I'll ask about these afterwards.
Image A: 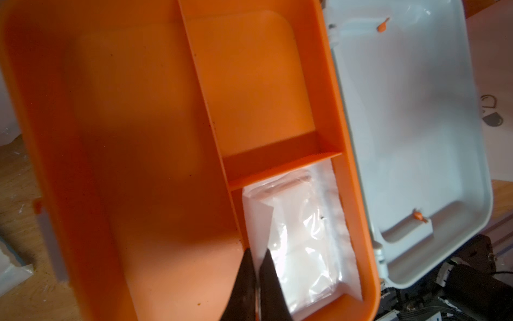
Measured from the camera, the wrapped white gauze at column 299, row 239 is 5.2 inches away.
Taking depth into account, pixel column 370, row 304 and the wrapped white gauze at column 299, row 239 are 2.4 inches apart.
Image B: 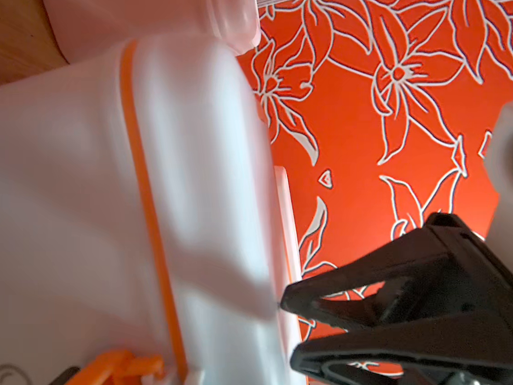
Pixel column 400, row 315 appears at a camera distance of 6.3 inches.
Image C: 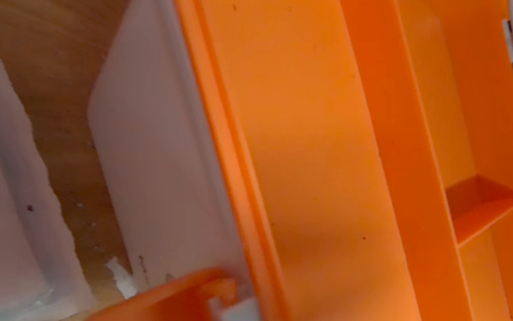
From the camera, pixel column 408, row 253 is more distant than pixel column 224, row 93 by 2.0 inches.
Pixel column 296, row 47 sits 5.1 inches from the camera.
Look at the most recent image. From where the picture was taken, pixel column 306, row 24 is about 5.3 inches away.
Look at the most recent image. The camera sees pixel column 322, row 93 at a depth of 5.2 inches.
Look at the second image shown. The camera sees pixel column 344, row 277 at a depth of 5.8 inches.
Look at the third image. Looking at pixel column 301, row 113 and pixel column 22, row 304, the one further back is pixel column 22, row 304.
